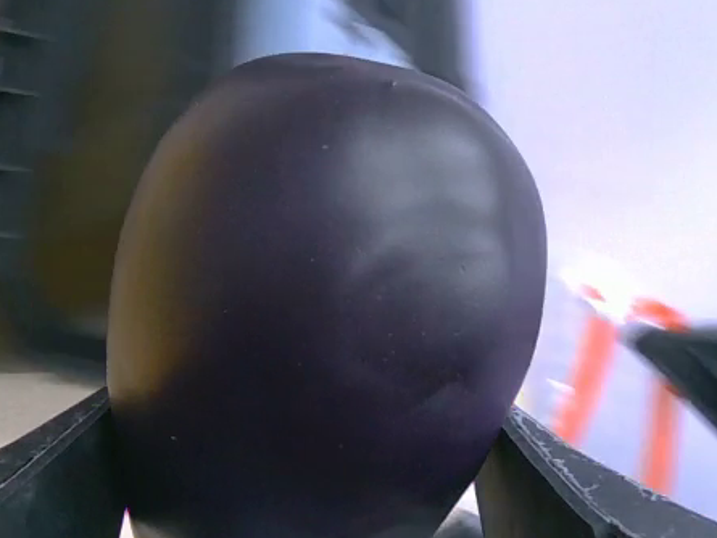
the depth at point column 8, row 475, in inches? About 3.5 inches
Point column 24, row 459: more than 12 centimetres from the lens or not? No
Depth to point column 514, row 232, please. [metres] About 0.099 metres
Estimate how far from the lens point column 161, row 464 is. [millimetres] About 106 millimetres
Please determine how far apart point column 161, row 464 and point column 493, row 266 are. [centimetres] About 5.8 centimetres
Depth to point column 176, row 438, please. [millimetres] About 102 millimetres
